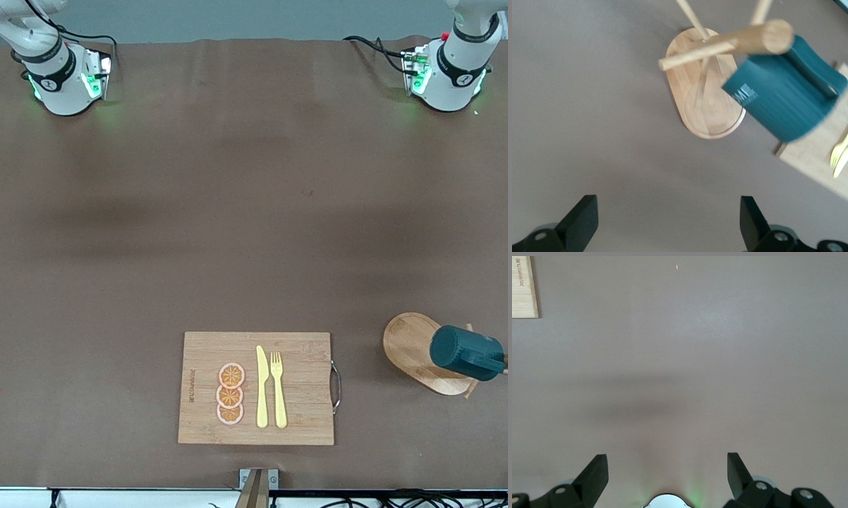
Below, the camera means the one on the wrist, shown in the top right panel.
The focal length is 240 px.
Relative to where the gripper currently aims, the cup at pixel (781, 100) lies 106 mm to the right and 73 mm up.
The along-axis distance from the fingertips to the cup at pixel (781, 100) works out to 79 mm.
